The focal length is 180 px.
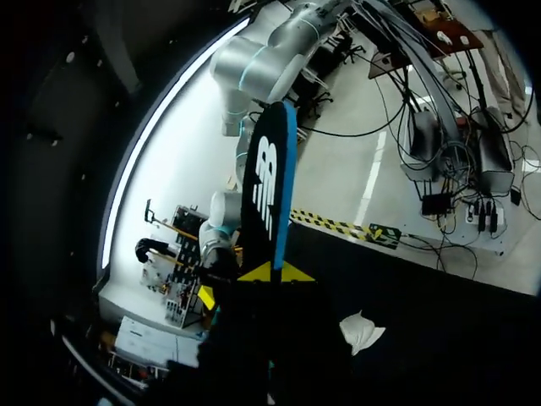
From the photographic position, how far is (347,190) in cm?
164.6

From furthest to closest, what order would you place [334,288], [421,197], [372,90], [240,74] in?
1. [372,90]
2. [421,197]
3. [334,288]
4. [240,74]

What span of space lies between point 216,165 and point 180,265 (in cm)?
182.8

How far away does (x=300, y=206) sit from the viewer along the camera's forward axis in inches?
89.65

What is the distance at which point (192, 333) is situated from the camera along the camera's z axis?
2.414 m

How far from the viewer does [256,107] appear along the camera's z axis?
10.177ft

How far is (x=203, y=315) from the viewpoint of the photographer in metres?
2.772

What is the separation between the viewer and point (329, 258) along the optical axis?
53.8 centimetres

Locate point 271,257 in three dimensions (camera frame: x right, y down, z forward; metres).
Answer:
(-0.001, 0.034, 0.101)

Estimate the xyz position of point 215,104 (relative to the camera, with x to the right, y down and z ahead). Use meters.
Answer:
(-1.089, -1.778, 2.878)

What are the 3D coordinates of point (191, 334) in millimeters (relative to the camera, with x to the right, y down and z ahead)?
(-1571, 2567, 2382)

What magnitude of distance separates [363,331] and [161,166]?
10.864 ft

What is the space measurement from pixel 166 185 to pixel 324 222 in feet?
8.523

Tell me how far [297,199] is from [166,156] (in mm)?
2342

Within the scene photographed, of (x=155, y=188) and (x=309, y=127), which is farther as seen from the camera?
(x=309, y=127)

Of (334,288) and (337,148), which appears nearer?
(334,288)

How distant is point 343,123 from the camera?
2.163 meters

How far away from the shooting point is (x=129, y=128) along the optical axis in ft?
6.689

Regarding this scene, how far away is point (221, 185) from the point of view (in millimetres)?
3083

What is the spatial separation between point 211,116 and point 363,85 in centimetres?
264.2

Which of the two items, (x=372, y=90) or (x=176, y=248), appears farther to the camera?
(x=176, y=248)

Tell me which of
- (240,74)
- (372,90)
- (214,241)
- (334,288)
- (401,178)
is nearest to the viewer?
(240,74)

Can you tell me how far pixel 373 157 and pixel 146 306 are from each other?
4.488 metres
